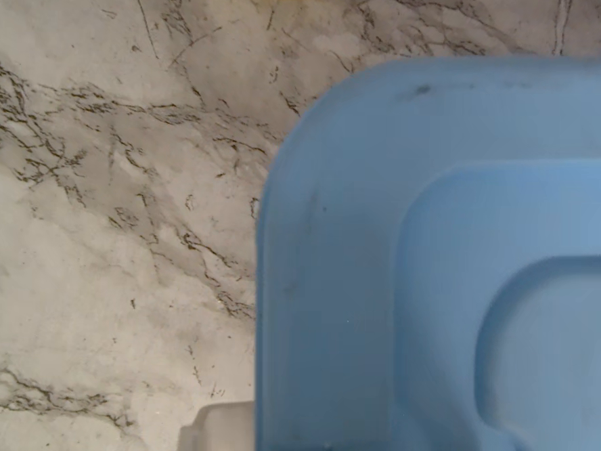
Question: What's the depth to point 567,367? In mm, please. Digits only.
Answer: 89

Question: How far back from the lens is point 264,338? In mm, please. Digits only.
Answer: 84

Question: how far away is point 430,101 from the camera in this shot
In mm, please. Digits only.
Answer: 87

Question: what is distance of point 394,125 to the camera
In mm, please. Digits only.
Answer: 86

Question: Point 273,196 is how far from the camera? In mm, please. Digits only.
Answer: 85

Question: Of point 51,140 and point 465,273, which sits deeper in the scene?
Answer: point 51,140

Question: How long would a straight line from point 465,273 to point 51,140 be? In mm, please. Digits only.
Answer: 252

